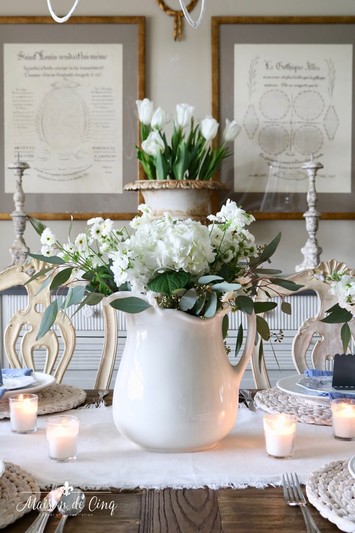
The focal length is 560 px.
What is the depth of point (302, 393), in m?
1.080
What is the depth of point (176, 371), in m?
0.822
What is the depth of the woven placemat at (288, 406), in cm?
105.0
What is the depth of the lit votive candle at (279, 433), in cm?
80.1
